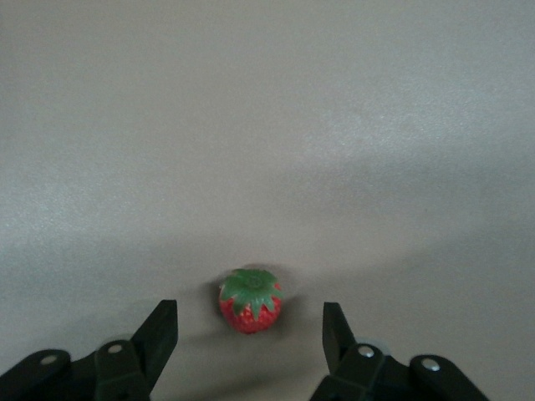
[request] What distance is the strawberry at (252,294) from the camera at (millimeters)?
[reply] It's roughly 152 millimeters from the lens.
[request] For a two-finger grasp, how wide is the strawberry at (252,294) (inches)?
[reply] About 1.2 inches, judging by the image.
